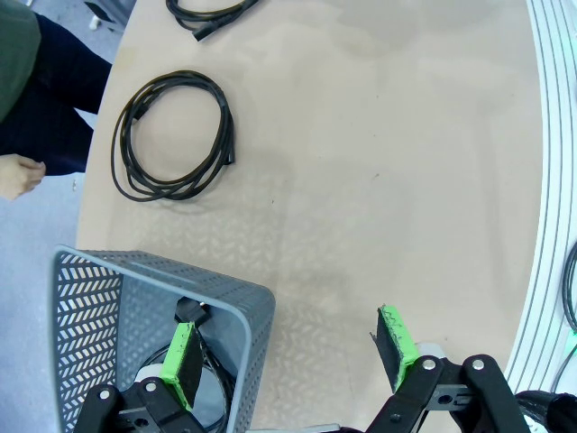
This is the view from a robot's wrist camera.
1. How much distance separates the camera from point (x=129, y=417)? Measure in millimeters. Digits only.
76
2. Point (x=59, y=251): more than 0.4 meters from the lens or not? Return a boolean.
False
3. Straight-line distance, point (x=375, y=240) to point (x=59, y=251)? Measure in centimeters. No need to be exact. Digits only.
33
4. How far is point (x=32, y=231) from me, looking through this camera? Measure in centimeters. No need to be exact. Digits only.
144
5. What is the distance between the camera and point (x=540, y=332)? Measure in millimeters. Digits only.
303
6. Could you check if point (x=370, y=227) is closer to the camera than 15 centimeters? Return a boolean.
False
